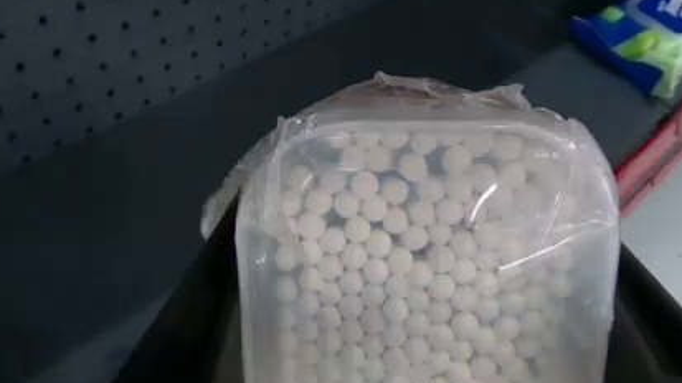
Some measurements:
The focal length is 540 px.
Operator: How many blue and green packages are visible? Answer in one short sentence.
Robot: There is one blue and green package, partly in view.
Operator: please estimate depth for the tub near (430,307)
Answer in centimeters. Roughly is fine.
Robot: 9
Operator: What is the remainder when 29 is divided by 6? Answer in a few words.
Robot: The remainder is 5
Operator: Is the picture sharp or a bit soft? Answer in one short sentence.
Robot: The picture is a bit soft and lacks fine detail.
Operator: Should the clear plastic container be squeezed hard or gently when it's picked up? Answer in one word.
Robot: Gently
